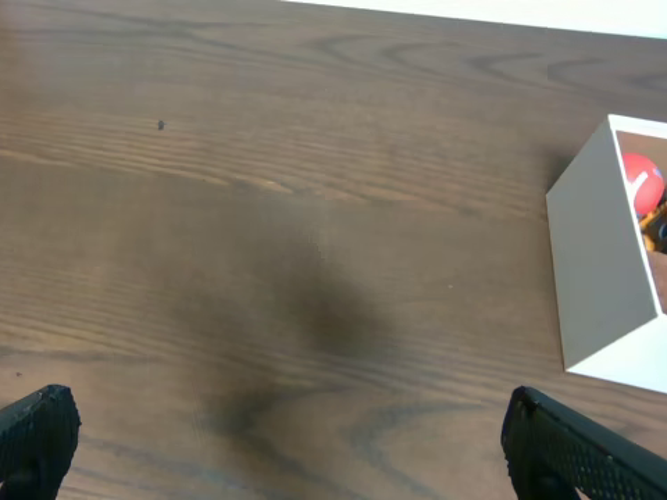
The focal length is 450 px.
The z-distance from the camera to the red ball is 35.4 centimeters.
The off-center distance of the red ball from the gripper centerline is 28.7 centimeters right.
